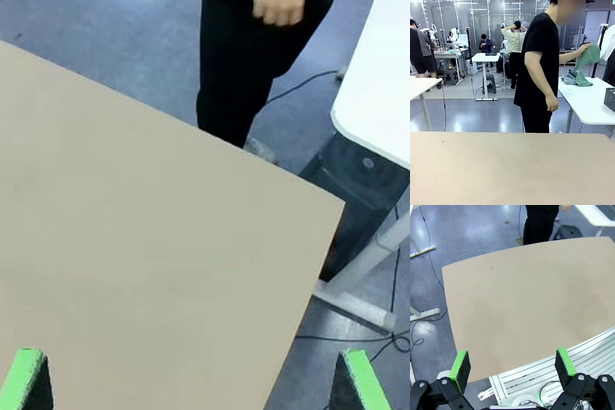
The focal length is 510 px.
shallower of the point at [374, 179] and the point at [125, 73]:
the point at [374, 179]
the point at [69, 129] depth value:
0.8 meters
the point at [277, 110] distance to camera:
2.0 meters
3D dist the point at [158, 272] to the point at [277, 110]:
1.5 meters
